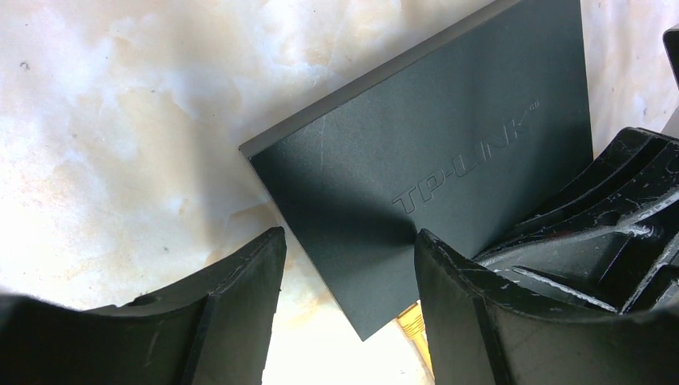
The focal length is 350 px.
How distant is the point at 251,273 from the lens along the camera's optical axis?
10.2 cm

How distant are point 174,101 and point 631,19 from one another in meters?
0.258

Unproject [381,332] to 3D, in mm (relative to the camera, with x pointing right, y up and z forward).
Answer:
(20, -79, 195)

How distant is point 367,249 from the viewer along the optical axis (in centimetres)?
14.3

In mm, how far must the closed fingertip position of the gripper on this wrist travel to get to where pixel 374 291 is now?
27

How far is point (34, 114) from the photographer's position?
0.352 ft

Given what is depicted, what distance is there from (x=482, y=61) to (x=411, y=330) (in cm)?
13.9

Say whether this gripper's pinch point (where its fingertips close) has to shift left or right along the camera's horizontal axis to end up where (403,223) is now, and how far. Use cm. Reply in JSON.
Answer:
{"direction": "right", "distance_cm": 2.5}

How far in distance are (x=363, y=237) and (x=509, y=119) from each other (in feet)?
0.277

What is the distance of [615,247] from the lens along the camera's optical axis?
6.35 inches

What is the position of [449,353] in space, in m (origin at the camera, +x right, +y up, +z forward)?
(0.029, -0.045, 0.096)

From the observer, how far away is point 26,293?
0.120m

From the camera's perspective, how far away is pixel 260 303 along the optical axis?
11.1 cm

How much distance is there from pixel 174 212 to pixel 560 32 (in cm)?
18.0

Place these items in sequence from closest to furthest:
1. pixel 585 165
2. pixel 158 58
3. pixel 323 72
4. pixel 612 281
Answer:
pixel 158 58
pixel 323 72
pixel 612 281
pixel 585 165

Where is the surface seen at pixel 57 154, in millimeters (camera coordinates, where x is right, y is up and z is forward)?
(-95, 13, 112)

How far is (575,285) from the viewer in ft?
0.553

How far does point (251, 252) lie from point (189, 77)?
0.215 feet

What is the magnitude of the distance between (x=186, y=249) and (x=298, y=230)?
1.88 inches

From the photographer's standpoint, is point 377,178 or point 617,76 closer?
point 377,178

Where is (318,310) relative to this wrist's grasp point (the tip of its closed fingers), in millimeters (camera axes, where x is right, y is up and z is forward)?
(-13, -39, 24)

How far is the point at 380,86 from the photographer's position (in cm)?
12.7

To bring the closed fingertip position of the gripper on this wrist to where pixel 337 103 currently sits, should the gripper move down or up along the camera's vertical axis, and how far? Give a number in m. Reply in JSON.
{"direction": "up", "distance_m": 0.052}

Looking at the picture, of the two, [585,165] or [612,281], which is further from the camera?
[585,165]

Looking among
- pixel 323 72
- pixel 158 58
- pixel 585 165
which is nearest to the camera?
pixel 158 58

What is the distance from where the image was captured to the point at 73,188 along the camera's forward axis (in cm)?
11.7

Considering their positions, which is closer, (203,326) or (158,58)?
(203,326)
